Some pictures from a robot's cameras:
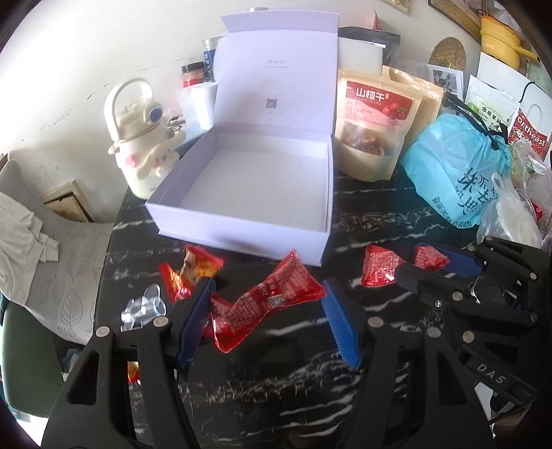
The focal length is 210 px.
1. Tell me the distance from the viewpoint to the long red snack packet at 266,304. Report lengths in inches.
4
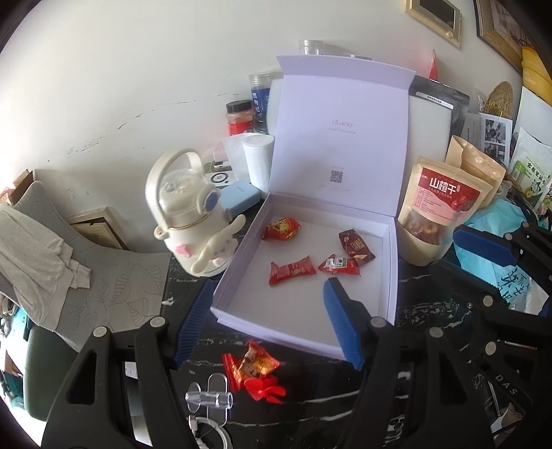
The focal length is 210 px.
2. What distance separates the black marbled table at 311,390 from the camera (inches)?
8
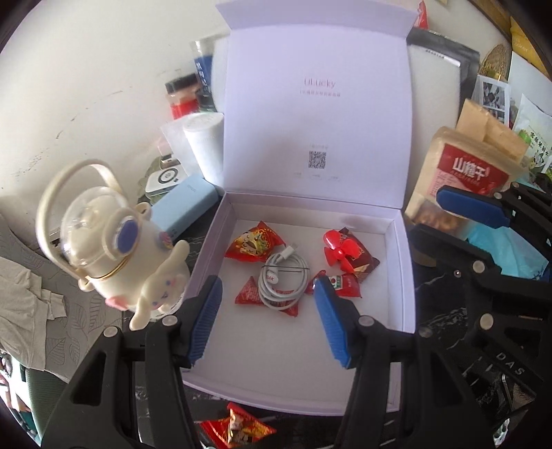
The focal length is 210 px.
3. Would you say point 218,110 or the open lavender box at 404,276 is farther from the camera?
point 218,110
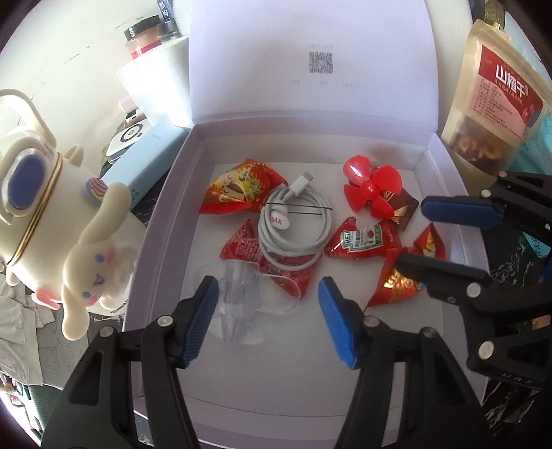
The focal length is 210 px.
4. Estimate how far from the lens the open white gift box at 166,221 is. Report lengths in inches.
5
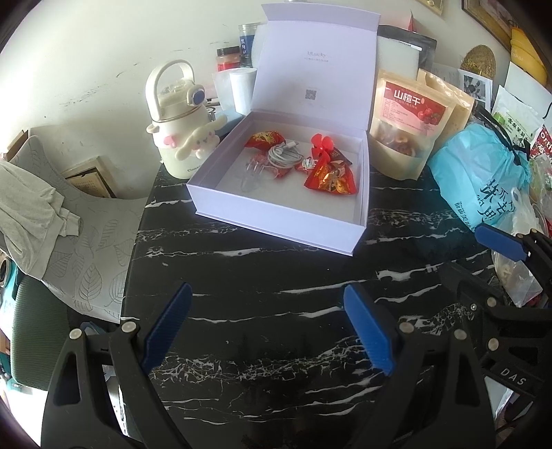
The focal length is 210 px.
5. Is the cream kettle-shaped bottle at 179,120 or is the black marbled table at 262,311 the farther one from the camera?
cream kettle-shaped bottle
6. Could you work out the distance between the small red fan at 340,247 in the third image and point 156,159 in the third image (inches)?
17
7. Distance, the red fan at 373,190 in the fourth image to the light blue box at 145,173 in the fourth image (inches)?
9
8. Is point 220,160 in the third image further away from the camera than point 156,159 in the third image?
No
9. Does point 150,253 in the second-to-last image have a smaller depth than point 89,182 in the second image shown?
Yes
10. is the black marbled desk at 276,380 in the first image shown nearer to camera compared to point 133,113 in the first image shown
Yes
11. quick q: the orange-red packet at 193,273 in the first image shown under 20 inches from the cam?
Yes
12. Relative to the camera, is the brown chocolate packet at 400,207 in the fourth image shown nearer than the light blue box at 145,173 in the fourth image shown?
Yes
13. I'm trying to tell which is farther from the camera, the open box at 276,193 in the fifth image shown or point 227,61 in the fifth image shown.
point 227,61 in the fifth image shown
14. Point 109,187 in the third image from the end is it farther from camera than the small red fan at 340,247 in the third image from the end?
No
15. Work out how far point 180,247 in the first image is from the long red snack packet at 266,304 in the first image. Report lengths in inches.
8
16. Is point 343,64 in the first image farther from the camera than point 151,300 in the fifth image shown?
Yes
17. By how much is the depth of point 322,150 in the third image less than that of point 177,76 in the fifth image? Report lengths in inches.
10
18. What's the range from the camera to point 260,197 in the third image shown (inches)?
10
